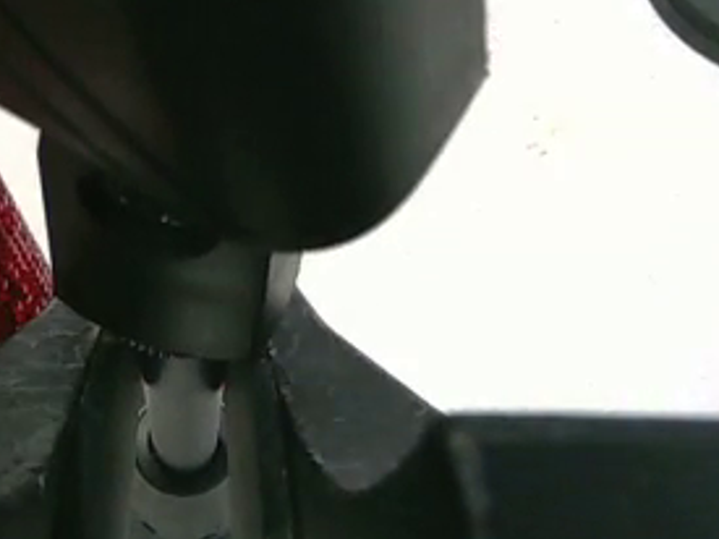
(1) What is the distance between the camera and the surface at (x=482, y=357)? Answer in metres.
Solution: Depth: 0.346 m.
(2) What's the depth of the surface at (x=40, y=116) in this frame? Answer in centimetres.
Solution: Somewhere near 6.1 cm.
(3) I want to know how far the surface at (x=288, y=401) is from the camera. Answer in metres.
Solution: 0.088 m or so.
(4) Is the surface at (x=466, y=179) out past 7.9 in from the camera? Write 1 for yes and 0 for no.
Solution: 1
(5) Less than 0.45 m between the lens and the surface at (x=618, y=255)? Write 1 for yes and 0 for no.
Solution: 1
